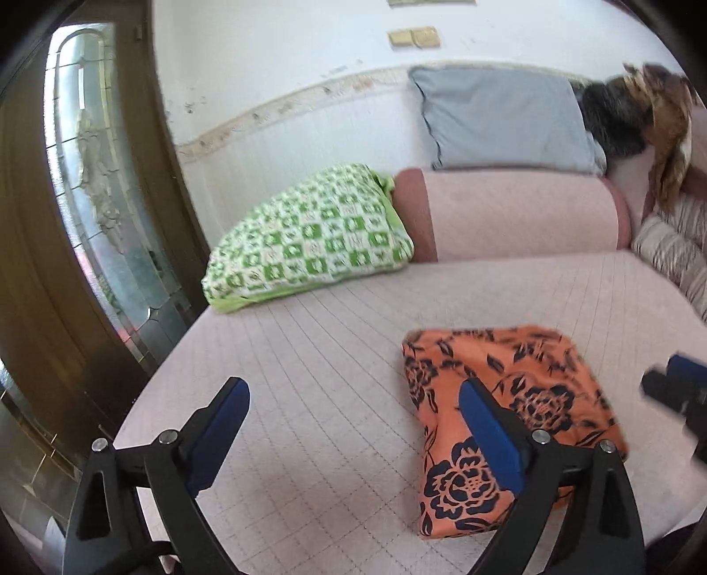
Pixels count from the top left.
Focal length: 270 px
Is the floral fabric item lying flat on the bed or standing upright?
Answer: The floral fabric item is lying flat on the bed.
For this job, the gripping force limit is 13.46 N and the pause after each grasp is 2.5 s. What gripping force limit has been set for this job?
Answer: The gripping force limit is set at 13.46 N.
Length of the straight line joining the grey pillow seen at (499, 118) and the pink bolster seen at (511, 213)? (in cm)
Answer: 31.5 centimeters
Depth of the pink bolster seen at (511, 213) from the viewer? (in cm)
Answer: 59.6 centimeters
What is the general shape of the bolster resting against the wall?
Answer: A long cylinder
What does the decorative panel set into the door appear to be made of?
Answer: Leaded glass
